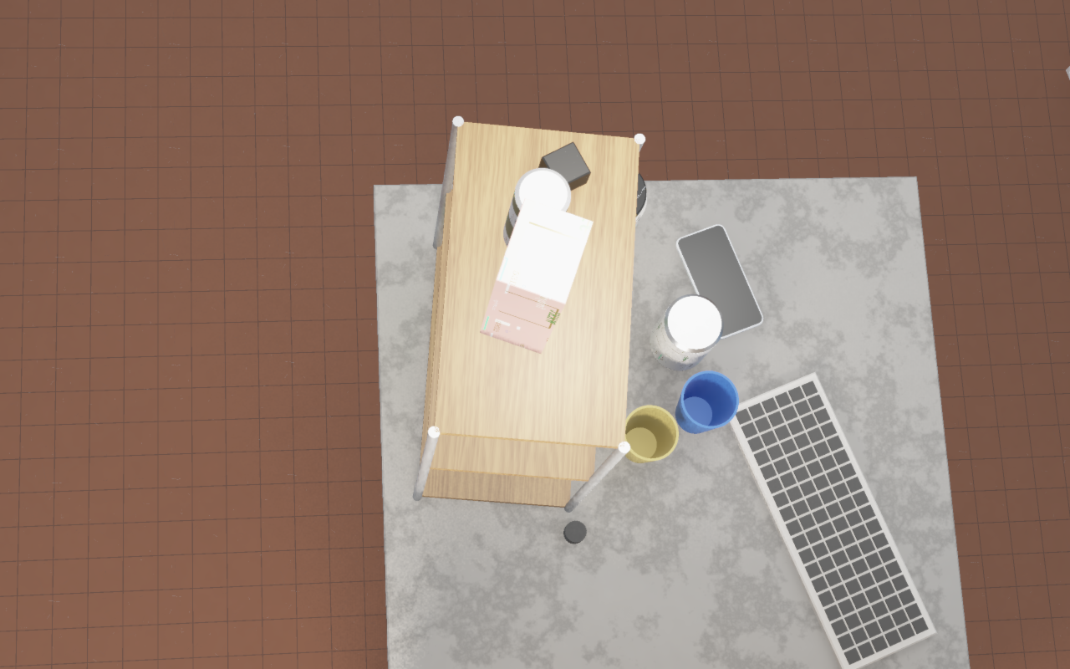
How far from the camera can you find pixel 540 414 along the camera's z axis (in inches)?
65.51

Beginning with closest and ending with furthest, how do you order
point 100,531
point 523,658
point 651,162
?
point 523,658 < point 100,531 < point 651,162

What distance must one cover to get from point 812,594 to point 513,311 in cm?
72.4

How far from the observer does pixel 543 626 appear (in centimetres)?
205.7

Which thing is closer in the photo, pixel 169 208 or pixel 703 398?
pixel 703 398

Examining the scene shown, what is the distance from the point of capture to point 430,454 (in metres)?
1.74

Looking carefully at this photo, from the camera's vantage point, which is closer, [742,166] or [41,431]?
[41,431]

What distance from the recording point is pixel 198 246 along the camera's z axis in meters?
3.03

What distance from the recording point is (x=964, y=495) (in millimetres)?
3075

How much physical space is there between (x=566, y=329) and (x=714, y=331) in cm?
41.1

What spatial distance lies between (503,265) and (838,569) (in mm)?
811

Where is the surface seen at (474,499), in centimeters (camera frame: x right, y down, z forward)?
(-7.4, 20.3, 207.5)

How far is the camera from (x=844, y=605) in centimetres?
208.5

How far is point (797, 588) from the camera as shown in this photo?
2.10 meters

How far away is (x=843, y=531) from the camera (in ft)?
6.92

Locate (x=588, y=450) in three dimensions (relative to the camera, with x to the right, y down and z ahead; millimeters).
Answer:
(59, 129, 1882)

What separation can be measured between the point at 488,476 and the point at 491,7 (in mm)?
1374
